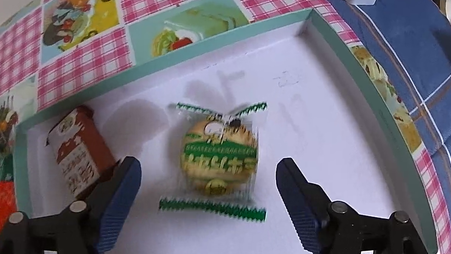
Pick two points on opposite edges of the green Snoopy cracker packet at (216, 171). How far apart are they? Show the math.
Actual span ≈ 6.3 cm
Edge pixels: (212, 212), (223, 114)
Span in the image = √((223 − 212)² + (212 − 114)²) = 99 px
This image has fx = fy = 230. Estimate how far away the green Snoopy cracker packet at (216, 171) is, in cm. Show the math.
Depth = focal length × actual span / span in the image = 230 × 6.3 / 99 = 14.6 cm
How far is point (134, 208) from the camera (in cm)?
15.0
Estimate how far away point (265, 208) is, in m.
0.14
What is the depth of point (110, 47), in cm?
22.3
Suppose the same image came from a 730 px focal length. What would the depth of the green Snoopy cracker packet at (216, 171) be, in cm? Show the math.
Depth = focal length × actual span / span in the image = 730 × 6.3 / 99 = 46.5 cm
